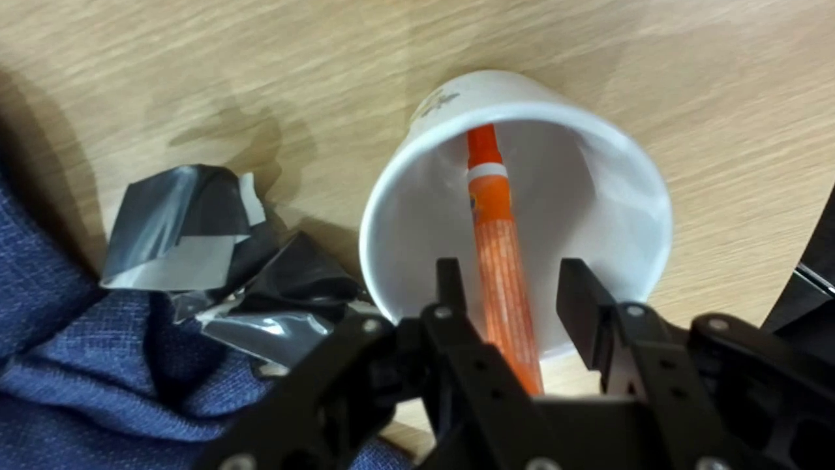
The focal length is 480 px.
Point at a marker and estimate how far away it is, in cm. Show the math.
Position in the image: (501, 261)
Opposite edges: (479, 265), (520, 258)
Span in the image = √((520 - 479)² + (265 - 258)²) = 42 px
Real span ≈ 1.5 cm
Depth = focal length · real span / span in the image = 480 · 1.5 / 42 = 17.1 cm
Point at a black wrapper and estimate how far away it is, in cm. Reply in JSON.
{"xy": [221, 255], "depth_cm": 19.5}
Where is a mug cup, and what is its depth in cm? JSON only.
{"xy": [557, 216], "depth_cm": 20.3}
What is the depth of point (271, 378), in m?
0.256
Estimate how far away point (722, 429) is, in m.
0.077
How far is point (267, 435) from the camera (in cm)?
8.4
